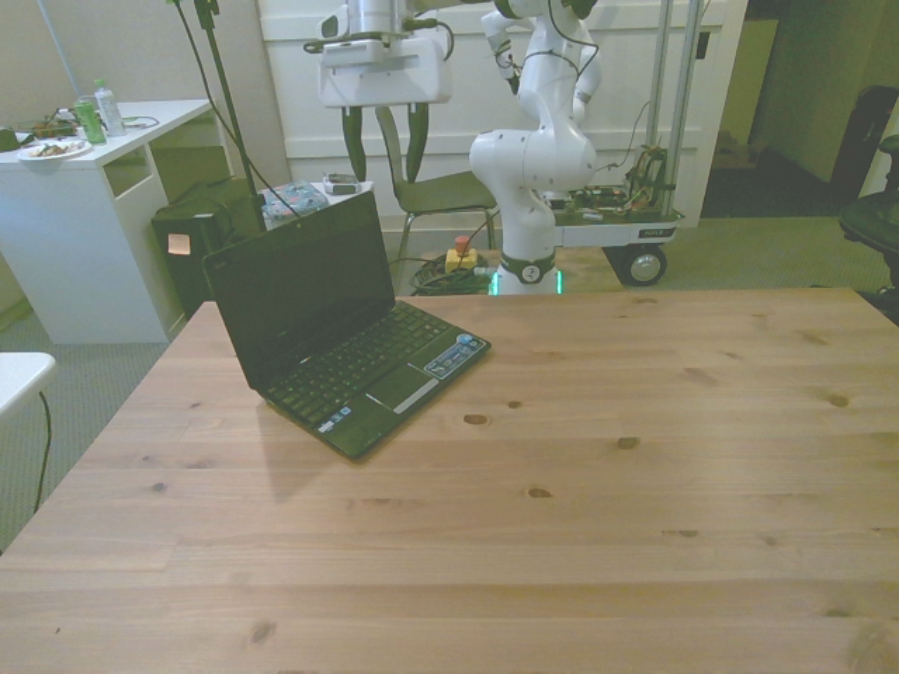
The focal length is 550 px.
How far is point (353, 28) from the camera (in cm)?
68.0
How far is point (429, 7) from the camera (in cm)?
75.0
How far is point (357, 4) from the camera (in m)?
0.665
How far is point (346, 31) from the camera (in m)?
0.689
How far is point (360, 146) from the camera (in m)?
0.766
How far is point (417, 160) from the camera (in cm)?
73.5
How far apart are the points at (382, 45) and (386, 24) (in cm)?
2.5
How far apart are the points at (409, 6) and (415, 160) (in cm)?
18.1
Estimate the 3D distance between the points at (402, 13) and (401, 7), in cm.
0.6
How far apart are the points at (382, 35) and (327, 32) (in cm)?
8.3
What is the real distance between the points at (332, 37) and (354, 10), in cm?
5.4
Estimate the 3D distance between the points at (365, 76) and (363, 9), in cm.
7.8
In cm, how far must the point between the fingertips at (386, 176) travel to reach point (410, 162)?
5.3
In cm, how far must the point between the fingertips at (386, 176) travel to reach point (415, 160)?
5.5
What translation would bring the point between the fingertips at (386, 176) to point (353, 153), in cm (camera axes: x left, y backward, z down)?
4.8, -0.5, -3.3
